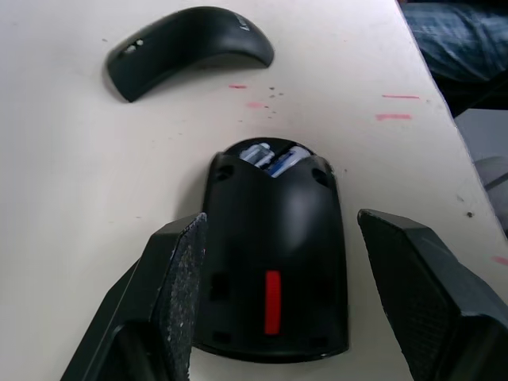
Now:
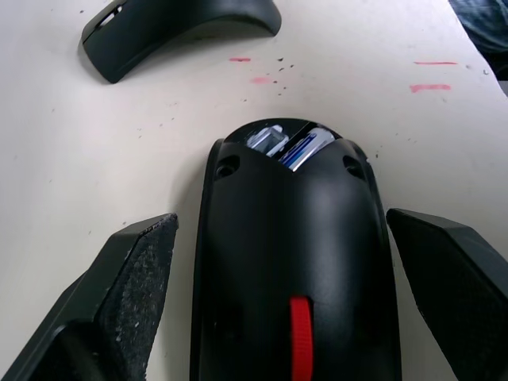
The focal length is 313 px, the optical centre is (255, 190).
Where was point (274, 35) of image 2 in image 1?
[267, 67]
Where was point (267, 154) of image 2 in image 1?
[256, 165]
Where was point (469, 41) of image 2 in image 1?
[431, 80]
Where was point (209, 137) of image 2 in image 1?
[210, 150]
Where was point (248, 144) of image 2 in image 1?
[241, 157]
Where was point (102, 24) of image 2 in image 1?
[124, 53]
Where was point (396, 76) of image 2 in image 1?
[366, 106]
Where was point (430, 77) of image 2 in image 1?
[395, 108]
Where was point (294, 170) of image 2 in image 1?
[275, 177]
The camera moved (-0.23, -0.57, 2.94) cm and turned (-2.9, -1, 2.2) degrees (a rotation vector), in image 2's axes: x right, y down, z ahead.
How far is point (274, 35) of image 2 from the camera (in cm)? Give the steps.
Same point in image 1: (267, 67)
Lens distortion: small
With the camera's turn undone = (267, 67) rotated by (2.9, 1, -2.2) degrees = (268, 48)
Shift in y = 48 − 35 = 13 px
Pixels from centre = 48 − 190 = -142 px
Depth = (focal length × move down − pixels from centre × move ahead) / shift = (313 × (-0.57) − (-142) × 2.94) / 13 = (-178.41 − (-417.48)) / 13 = 239.07 / 13 = 18.4 cm
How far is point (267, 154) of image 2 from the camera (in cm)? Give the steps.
Same point in image 1: (256, 165)
Lens distortion: small
With the camera's turn undone = (256, 165) rotated by (2.9, 1, -2.2) degrees = (260, 149)
Shift in x = 260 − 267 = -7 px, too small to triangulate
Depth ≈ 10.7 cm
